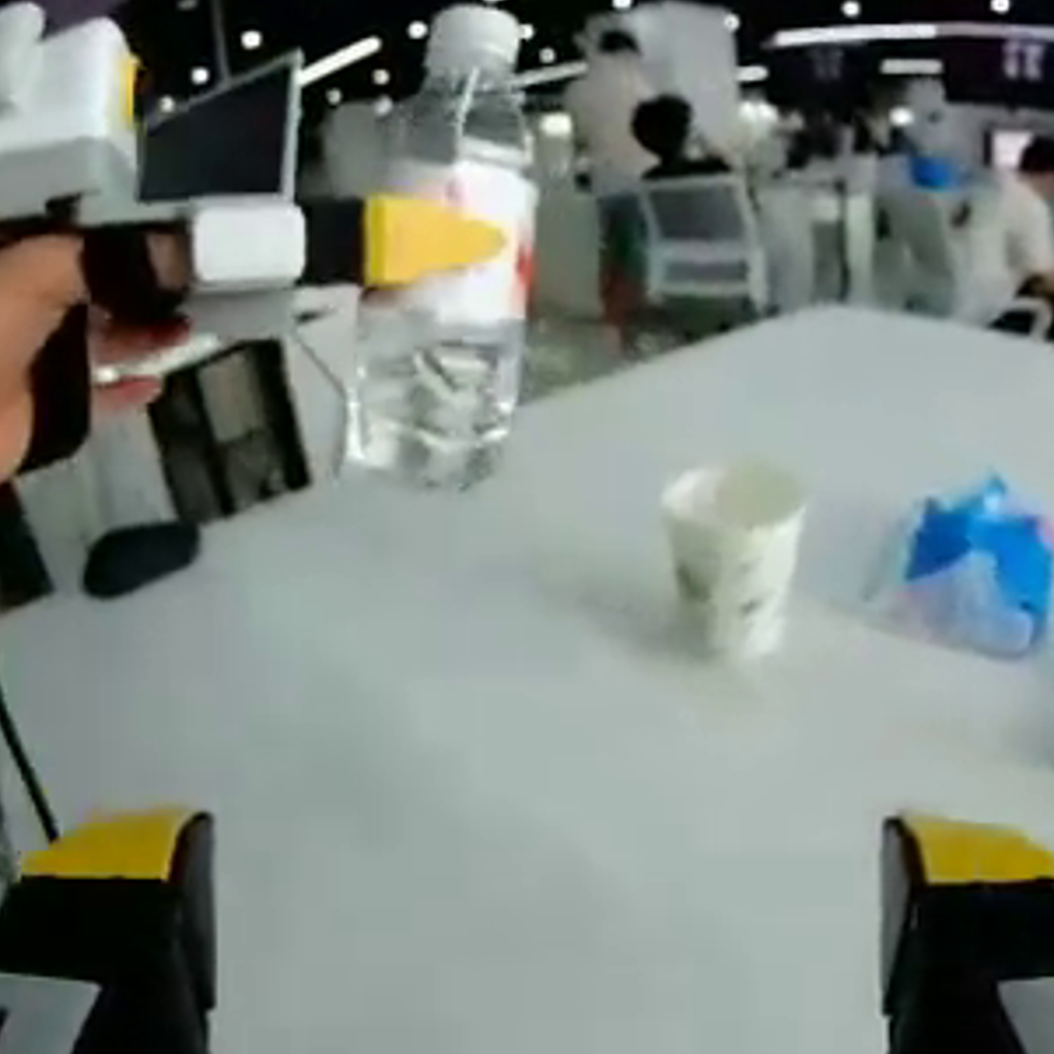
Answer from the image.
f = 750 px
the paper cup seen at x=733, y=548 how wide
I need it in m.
about 0.06 m
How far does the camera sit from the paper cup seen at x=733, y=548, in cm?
about 33 cm
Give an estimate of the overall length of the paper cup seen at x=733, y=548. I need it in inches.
about 4 in
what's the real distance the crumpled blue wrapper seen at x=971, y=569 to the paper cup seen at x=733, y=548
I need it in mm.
about 132 mm
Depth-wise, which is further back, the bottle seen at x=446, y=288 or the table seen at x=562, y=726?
the table
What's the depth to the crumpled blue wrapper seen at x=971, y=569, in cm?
about 33 cm
